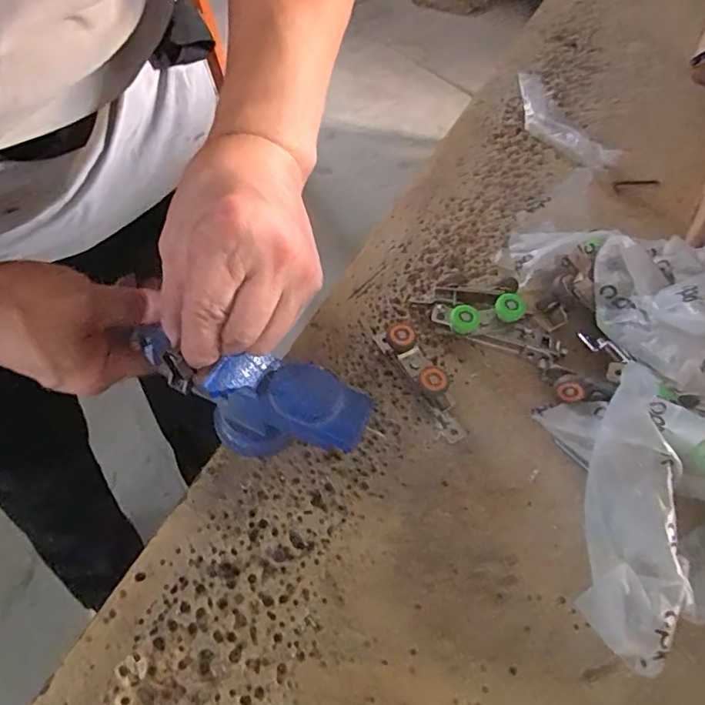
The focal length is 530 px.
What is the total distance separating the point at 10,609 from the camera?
101.5 centimetres

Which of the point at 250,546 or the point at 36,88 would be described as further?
the point at 250,546

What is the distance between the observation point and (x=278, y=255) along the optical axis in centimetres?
24.7

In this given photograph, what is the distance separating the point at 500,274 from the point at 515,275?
1.7cm

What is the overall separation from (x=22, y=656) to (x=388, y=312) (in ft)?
3.382

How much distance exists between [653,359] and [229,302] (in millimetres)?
283

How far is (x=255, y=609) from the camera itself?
308 mm

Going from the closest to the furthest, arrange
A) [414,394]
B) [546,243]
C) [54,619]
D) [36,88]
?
[36,88], [414,394], [546,243], [54,619]

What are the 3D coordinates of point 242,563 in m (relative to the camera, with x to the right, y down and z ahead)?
(-0.067, 0.129, 0.322)

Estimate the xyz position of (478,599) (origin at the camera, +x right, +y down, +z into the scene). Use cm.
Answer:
(7.6, 15.0, 32.1)

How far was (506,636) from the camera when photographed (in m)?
0.312

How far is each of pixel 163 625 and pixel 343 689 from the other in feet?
0.352

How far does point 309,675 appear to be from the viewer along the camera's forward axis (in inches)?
11.48

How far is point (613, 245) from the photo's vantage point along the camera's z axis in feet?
1.358

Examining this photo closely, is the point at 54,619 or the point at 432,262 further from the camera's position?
the point at 54,619

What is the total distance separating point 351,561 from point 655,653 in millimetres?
174

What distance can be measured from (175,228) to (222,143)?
49 mm

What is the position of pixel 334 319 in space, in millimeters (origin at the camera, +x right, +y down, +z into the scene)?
(-15, -26, 427)

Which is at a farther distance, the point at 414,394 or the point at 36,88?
the point at 414,394

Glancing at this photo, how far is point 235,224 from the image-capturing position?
0.236 metres

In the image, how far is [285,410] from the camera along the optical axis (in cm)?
30.7

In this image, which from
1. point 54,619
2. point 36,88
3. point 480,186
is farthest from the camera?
point 54,619

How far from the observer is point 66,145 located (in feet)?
1.111
